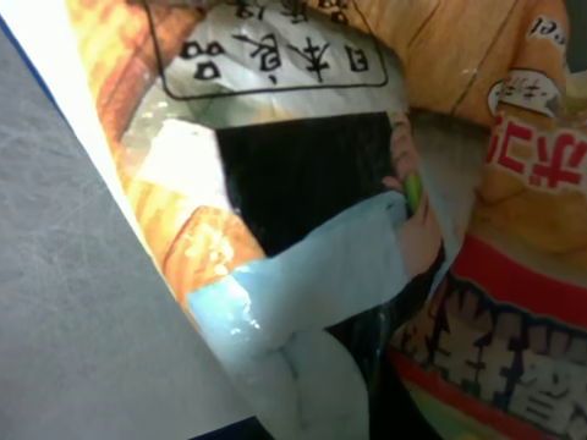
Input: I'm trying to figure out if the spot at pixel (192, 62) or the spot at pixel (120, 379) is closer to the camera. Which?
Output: the spot at pixel (192, 62)
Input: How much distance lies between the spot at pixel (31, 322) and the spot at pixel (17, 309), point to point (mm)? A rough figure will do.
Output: 4mm
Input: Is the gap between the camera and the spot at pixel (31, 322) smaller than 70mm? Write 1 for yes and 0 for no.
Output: 0
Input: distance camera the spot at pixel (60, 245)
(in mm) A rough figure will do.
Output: 93mm
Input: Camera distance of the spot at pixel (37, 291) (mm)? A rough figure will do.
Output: 95mm
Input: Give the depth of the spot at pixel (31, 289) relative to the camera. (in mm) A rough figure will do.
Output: 94mm
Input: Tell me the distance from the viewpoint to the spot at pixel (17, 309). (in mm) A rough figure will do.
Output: 95mm
